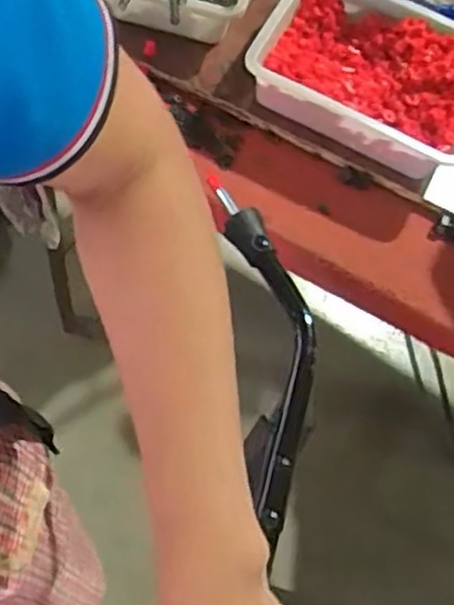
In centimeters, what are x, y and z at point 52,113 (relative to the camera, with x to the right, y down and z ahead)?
(-6.7, -7.3, 26.1)

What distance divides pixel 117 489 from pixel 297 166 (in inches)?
31.30

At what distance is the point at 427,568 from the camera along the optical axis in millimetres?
1421

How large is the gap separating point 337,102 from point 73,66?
1.542 ft

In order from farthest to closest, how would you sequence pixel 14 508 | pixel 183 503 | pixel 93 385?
pixel 93 385
pixel 14 508
pixel 183 503

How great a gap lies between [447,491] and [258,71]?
3.340ft

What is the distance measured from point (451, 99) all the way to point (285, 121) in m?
0.170

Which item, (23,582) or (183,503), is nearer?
(183,503)

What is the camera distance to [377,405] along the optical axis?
57.58 inches

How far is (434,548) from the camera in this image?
56.18 inches

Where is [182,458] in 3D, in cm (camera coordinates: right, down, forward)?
(-2.2, 7.4, 35.3)

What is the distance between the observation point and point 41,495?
545 mm

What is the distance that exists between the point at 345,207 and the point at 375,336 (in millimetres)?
881

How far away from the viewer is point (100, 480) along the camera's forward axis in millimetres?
1328

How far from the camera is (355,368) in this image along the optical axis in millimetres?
1503

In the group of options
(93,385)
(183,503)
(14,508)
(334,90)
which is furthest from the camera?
(93,385)

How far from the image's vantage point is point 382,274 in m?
0.710

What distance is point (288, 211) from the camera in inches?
28.16

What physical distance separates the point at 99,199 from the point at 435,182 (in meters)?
0.490

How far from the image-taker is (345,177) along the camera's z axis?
2.468 feet

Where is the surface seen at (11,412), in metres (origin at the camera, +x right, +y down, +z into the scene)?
(-0.142, 0.072, 0.469)

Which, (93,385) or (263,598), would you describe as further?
(93,385)

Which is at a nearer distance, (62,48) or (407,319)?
(62,48)
